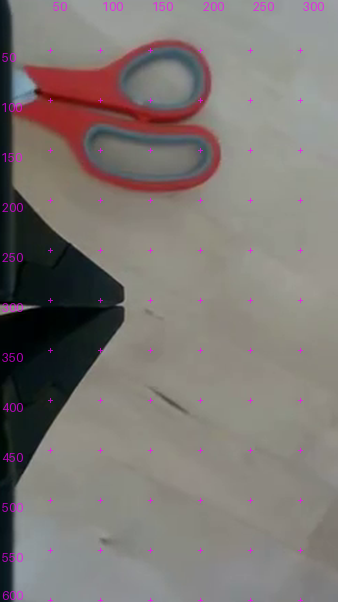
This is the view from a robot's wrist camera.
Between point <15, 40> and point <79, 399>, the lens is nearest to point <15, 40>.
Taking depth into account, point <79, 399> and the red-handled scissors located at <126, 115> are 6 in apart.
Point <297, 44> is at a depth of 9 in.
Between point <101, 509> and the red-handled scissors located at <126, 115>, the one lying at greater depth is point <101, 509>.
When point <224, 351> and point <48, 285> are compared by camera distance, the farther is point <224, 351>.
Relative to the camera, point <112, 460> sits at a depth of 10 in.
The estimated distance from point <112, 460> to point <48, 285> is 8 in.
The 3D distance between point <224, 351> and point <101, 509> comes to 4 in.
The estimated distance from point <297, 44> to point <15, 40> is 6 in.
